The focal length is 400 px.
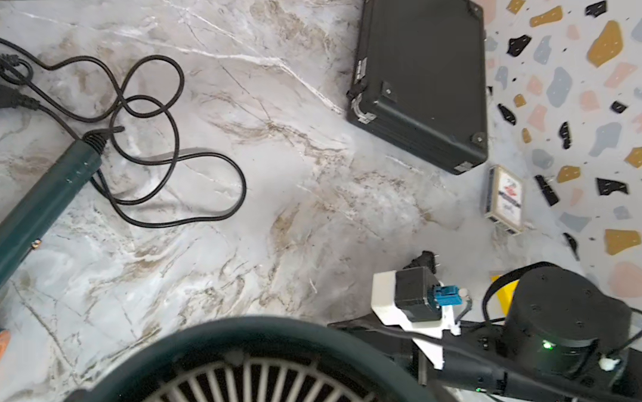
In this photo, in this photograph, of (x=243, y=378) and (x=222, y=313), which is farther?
(x=222, y=313)

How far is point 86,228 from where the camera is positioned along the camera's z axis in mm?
367

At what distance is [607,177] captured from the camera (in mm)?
740

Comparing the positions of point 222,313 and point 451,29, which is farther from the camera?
point 451,29

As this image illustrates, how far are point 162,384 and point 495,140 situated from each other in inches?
30.48

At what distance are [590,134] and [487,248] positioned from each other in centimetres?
27.1

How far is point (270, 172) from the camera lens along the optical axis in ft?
1.62

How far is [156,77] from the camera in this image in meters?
0.45

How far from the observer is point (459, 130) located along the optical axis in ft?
1.98

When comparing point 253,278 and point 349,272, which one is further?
point 349,272

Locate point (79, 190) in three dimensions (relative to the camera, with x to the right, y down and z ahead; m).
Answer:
(-0.231, -0.009, 0.352)

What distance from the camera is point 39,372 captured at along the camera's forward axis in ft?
1.05

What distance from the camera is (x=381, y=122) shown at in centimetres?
56.5

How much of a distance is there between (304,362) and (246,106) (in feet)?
1.51

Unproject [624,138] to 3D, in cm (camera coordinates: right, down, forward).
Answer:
(46.5, -9.4, 70.9)

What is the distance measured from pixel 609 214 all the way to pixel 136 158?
75.6 cm

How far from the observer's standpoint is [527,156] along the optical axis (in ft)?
2.67

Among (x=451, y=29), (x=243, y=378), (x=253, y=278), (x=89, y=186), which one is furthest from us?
(x=451, y=29)

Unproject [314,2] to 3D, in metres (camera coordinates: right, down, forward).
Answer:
(-0.015, -0.292, 0.625)

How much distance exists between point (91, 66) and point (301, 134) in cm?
26.7

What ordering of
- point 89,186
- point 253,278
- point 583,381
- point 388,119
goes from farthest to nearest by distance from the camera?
point 388,119
point 253,278
point 89,186
point 583,381

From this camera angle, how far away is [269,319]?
3.11 inches

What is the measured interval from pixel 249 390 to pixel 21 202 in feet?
1.12
